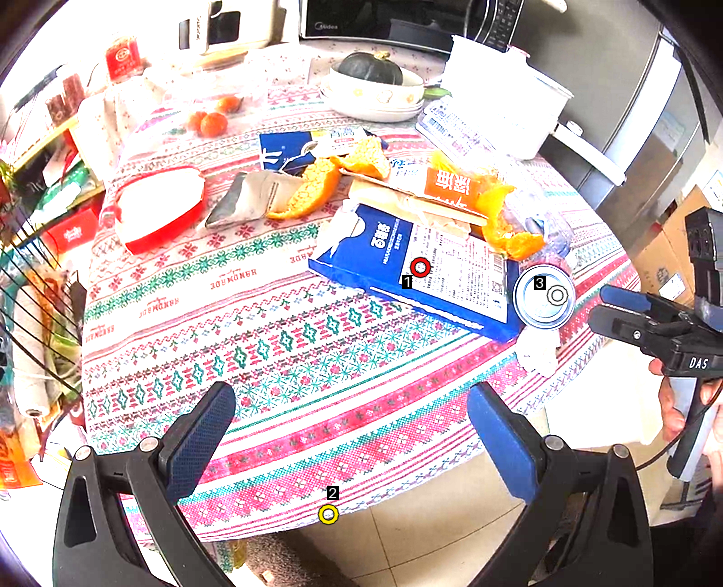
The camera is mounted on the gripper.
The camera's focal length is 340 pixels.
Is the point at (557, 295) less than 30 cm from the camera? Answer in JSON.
{"result": true}
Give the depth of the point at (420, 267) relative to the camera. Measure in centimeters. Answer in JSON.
{"result_cm": 20.7}
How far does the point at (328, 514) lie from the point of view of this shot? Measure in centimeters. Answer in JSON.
{"result_cm": 14.6}
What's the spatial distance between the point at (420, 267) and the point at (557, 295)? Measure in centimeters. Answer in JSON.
{"result_cm": 10.9}
